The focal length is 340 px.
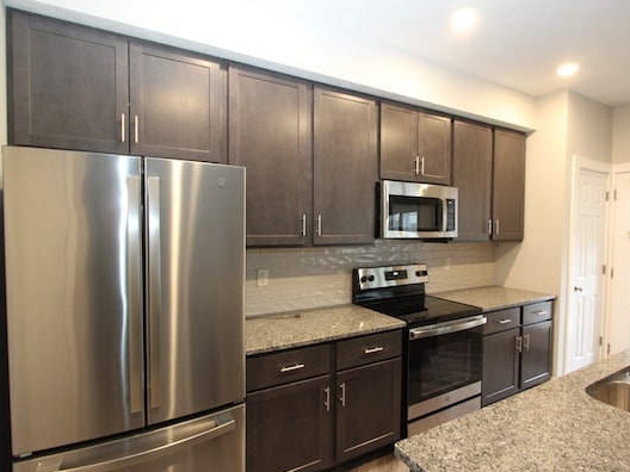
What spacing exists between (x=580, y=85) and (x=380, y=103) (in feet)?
6.13

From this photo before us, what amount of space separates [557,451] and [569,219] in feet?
8.67

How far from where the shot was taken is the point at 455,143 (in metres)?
2.66

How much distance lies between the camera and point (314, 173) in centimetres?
209

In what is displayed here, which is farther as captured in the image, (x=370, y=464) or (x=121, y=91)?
(x=370, y=464)

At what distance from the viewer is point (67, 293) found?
126cm

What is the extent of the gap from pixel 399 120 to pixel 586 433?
6.64 ft

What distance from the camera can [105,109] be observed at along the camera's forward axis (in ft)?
5.16

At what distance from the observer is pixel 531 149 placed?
10.0 ft

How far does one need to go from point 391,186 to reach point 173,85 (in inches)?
56.2

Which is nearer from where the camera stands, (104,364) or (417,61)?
(104,364)

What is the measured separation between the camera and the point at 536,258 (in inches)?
119

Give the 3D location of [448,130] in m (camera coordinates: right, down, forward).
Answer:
(1.06, -0.84, 2.61)

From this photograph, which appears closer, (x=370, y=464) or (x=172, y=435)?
(x=172, y=435)

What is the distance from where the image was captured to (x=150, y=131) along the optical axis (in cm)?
166

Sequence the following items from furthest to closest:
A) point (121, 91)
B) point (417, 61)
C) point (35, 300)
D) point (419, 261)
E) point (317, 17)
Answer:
1. point (419, 261)
2. point (417, 61)
3. point (317, 17)
4. point (121, 91)
5. point (35, 300)

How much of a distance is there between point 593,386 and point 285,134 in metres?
1.87

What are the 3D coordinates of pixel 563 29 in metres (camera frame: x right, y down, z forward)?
(1.50, -1.25, 1.94)

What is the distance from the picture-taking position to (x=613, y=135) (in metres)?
3.18

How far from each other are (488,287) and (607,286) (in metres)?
1.21

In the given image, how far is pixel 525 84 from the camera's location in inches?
107

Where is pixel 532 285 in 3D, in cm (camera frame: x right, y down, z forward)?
(205, 46, 305)

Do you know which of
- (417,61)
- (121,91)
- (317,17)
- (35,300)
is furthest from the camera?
(417,61)
